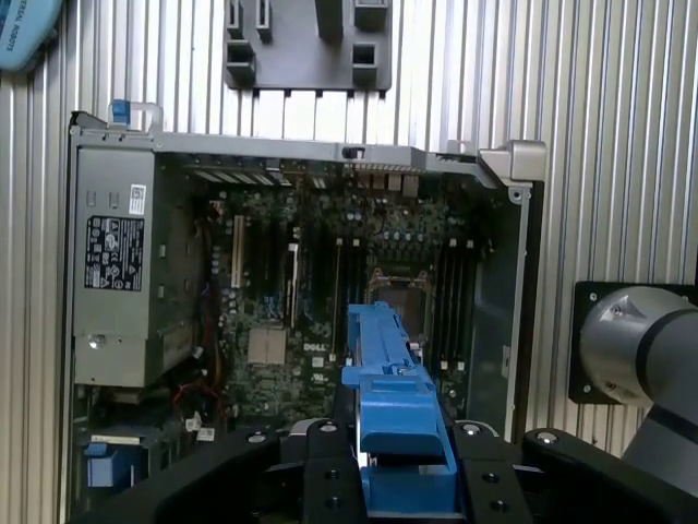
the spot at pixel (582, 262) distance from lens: 56 cm.
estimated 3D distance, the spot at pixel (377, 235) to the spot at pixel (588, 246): 28 cm.
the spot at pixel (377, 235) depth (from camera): 53 cm.
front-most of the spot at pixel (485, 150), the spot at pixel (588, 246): The spot at pixel (485, 150).
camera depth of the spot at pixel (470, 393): 53 cm.
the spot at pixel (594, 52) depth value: 55 cm.
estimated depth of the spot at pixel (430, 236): 53 cm.
